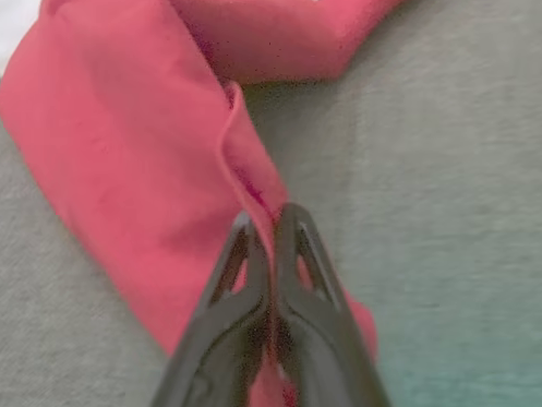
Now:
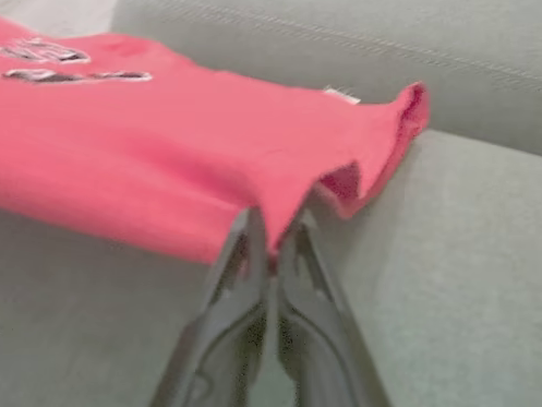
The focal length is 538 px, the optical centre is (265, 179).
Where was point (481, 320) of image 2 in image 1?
out of view
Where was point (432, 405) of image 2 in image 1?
out of view
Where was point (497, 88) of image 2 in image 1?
out of view
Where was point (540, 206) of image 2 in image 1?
out of view
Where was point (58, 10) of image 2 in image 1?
out of view
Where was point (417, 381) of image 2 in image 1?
out of view
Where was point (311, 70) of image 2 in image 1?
out of view
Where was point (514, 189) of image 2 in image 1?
out of view
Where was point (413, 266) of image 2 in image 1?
out of view
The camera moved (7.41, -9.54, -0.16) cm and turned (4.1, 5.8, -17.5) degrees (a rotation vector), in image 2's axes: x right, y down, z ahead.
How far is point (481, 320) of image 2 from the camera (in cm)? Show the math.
In image 1: out of view, so can't triangulate
Depth by eye: about 22.5 cm
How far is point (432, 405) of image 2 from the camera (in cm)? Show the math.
In image 1: out of view, so can't triangulate
Depth by eye: about 19.6 cm
